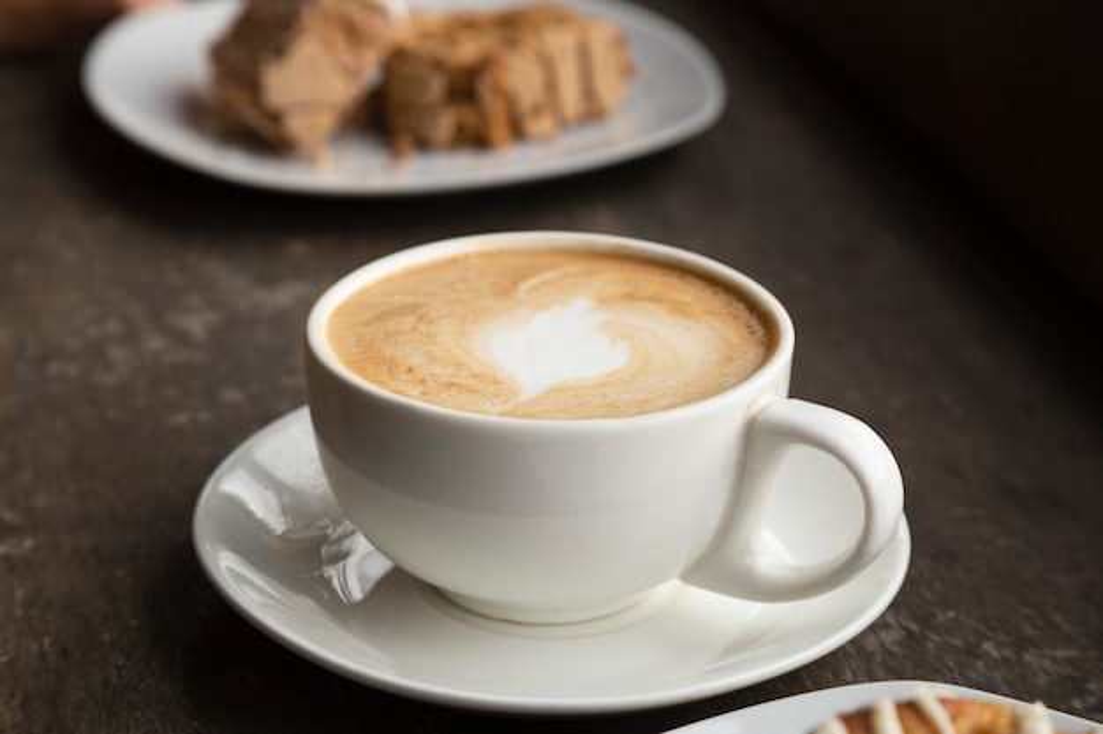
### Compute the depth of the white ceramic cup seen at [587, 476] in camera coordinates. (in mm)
423 mm.

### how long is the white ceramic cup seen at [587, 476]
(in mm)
119 mm.

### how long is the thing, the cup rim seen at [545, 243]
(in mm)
111 mm.

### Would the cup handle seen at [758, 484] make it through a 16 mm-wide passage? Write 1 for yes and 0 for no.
0

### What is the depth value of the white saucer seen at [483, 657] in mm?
441 mm.

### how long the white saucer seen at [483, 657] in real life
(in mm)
138 mm.

